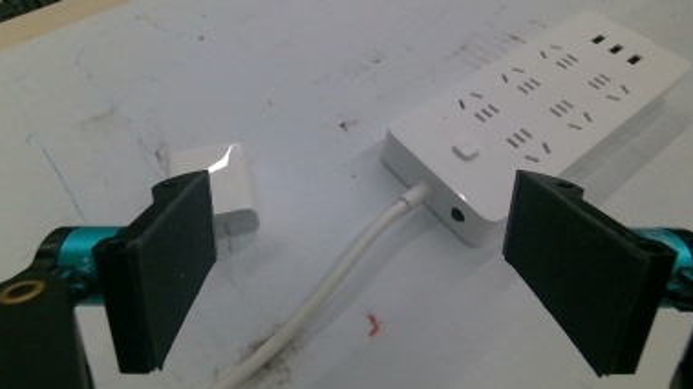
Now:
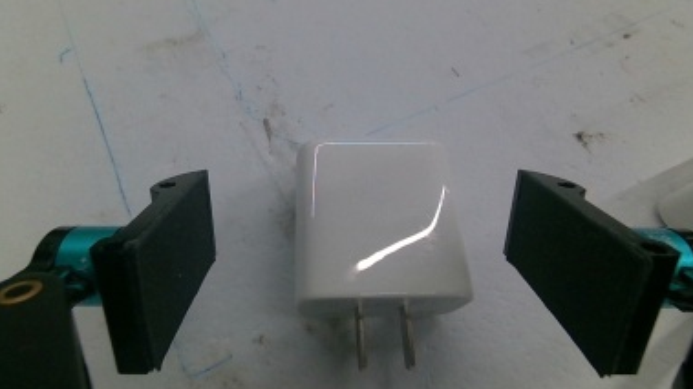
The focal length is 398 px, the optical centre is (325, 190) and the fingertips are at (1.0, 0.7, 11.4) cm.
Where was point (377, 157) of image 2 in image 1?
[206, 156]
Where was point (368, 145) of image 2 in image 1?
[201, 151]
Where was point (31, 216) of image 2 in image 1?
[24, 236]
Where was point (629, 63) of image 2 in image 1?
[377, 77]
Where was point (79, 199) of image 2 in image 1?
[52, 217]
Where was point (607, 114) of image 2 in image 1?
[361, 109]
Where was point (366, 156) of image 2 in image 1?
[200, 156]
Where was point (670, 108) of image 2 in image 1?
[397, 99]
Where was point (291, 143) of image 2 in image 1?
[172, 161]
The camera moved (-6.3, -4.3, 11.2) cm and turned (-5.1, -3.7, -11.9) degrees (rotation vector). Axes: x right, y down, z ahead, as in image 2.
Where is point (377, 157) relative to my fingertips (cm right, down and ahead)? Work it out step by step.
Match in image 1: (206, 156)
Lens distortion: small
Without the rotation = (206, 156) rotated by (5.1, 3.7, 11.9) degrees = (245, 100)
Shift in x = 245 - 377 = -132 px
Pixels from centre = 245 - 325 = -80 px
Depth = (focal length * move right - pixels from centre * move ahead) / shift = (398 * (-6.3) - (-80) * 11.2) / (-132) = (-2507.4 - (-896)) / (-132) = -1611.4 / (-132) = 12.2 cm
Right of the camera = (x - centre x) * depth / focal length = (377 - 325) * 12.2 / 398 = 1.6 cm
Down from the camera = (y - centre y) * depth / focal length = (157 - 190) * 12.2 / 398 = -1.0 cm
Offset = (right, down, depth) - fingertips = (1.6, -1.0, 12.2) - (1.0, 0.7, 11.4) = (0.6, -1.7, 0.8) cm
Would closing now pinch that exact spot? maybe
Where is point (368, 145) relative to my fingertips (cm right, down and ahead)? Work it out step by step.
Match in image 1: (201, 151)
Lens distortion: small
Without the rotation = (201, 151) rotated by (5.1, 3.7, 11.9) degrees = (241, 94)
Shift in x = 241 - 368 = -127 px
Pixels from centre = 241 - 325 = -84 px
Depth = (focal length * move right - pixels from centre * move ahead) / shift = (398 * (-6.3) - (-84) * 11.2) / (-127) = (-2507.4 - (-940.8)) / (-127) = -1566.6 / (-127) = 12.3 cm
Right of the camera = (x - centre x) * depth / focal length = (368 - 325) * 12.3 / 398 = 1.3 cm
Down from the camera = (y - centre y) * depth / focal length = (145 - 190) * 12.3 / 398 = -1.4 cm
Offset = (right, down, depth) - fingertips = (1.3, -1.4, 12.3) - (1.0, 0.7, 11.4) = (0.3, -2.1, 0.9) cm
Would closing now pinch that exact spot? no
